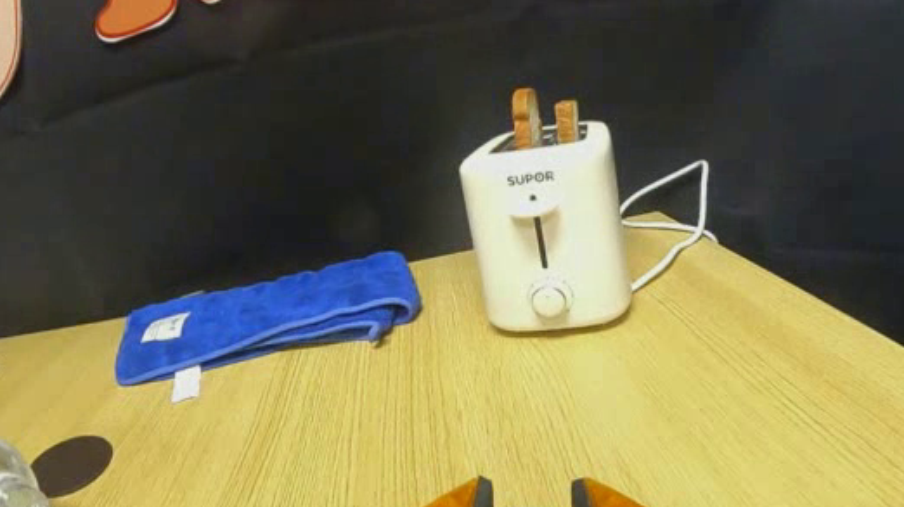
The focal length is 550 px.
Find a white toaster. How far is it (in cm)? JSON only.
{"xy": [539, 187], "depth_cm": 42.0}
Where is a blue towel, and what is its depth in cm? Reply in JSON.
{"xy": [338, 303], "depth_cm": 53.4}
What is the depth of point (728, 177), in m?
0.706
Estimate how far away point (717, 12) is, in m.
0.607
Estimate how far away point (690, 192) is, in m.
0.710
